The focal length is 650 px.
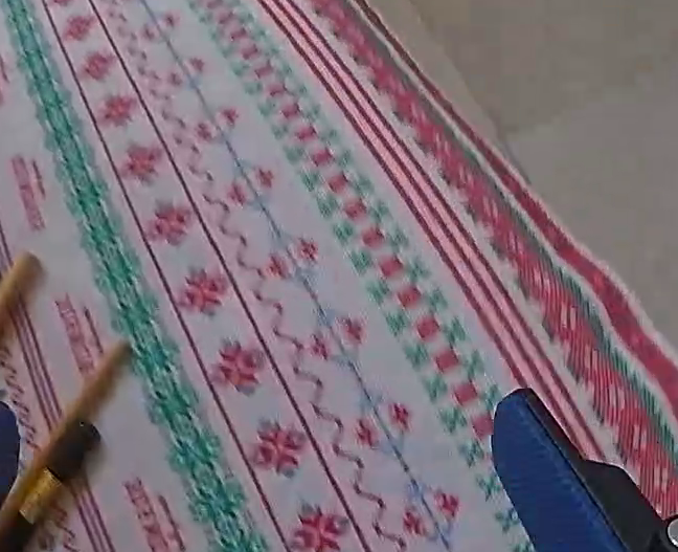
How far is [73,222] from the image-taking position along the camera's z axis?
0.747 ft

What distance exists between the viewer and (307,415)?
0.193m

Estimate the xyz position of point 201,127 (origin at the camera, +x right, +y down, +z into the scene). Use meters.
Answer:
(-0.050, -0.055, 0.229)

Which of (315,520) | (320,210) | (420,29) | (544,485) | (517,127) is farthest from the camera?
(420,29)

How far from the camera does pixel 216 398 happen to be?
19.9 cm

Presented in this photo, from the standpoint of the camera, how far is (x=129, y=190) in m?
0.227

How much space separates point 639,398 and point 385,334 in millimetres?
84

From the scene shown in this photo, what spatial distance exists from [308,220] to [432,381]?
66 millimetres

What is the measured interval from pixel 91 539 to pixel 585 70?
497 millimetres

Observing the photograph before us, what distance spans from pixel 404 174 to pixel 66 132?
0.139m

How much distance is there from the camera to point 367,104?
220 mm

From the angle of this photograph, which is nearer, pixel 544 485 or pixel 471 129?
pixel 544 485

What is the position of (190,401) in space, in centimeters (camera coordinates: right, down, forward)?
(-4.7, 4.1, 20.0)

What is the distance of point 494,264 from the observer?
7.73 inches

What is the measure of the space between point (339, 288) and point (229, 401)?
49 millimetres

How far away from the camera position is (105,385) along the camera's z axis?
0.676 ft

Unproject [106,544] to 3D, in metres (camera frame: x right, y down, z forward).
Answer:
(-0.074, 0.090, 0.190)

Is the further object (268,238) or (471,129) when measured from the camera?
(471,129)

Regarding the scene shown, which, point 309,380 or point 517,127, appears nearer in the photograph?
point 309,380

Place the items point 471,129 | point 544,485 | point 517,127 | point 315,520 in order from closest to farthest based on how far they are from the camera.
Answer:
point 544,485, point 315,520, point 471,129, point 517,127

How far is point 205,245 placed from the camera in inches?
8.47

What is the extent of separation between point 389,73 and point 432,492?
0.148m

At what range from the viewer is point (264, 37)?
0.778 ft
